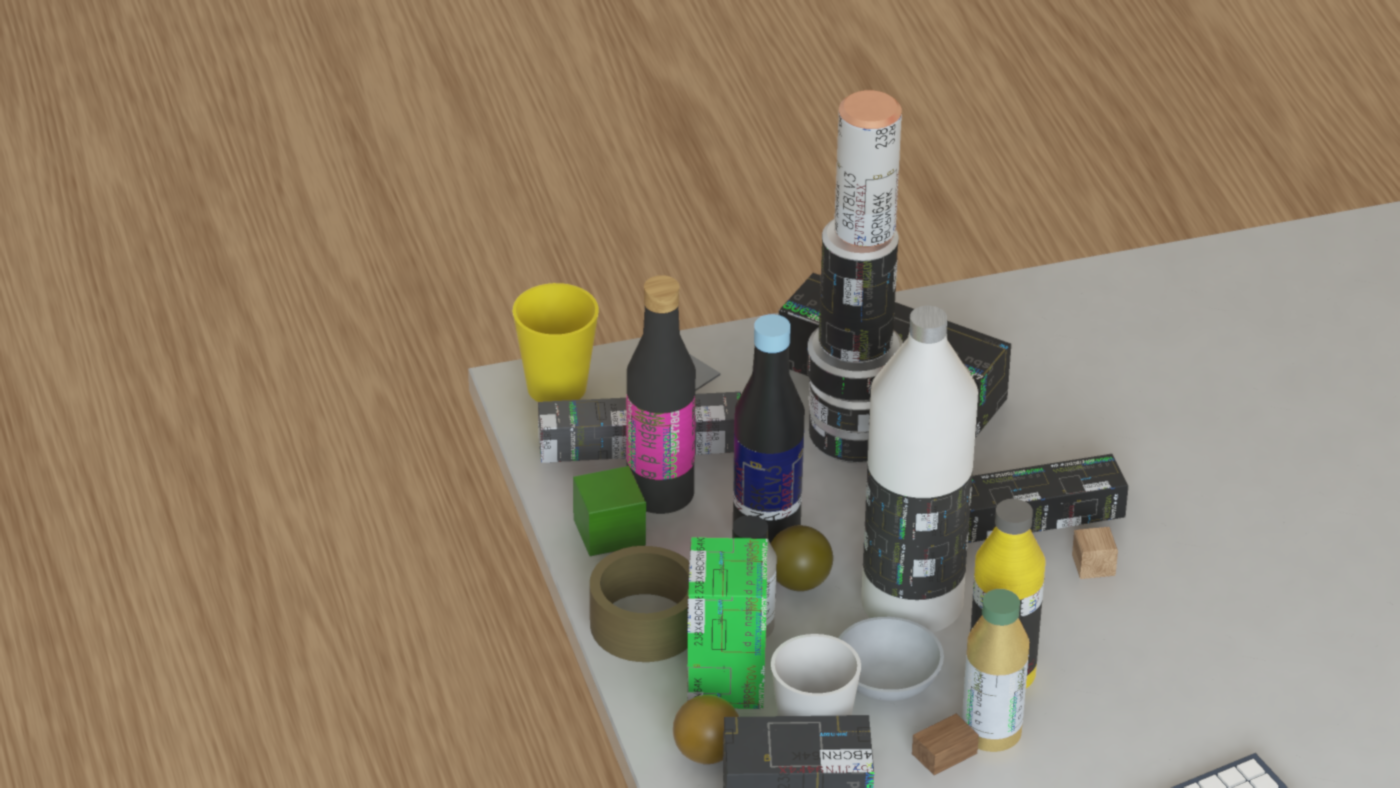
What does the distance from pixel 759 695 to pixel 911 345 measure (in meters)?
0.32

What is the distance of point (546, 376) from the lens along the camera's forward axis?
3.73 m

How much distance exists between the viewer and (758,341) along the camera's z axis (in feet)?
11.40

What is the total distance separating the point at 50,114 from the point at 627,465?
2262 millimetres

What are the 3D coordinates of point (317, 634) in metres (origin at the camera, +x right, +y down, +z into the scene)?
(-0.452, 0.284, 4.894)

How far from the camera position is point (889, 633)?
137.80 inches

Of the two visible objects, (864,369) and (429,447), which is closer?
(864,369)

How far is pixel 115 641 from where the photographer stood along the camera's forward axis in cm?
488.1

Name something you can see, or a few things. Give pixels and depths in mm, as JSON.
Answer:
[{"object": "cup", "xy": [815, 676], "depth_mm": 3404}, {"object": "bottle", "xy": [996, 673], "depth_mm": 3360}]

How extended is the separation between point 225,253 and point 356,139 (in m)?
0.30

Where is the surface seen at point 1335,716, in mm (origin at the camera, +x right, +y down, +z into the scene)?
(530, 269, 3453)

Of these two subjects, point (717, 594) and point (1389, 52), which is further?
point (1389, 52)

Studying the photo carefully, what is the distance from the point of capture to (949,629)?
3530mm

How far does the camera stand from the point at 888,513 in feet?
11.32

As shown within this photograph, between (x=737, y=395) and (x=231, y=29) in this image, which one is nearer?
(x=737, y=395)

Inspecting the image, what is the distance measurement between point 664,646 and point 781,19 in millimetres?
2516

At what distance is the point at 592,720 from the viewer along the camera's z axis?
15.704ft

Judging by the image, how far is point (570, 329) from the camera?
148.24 inches
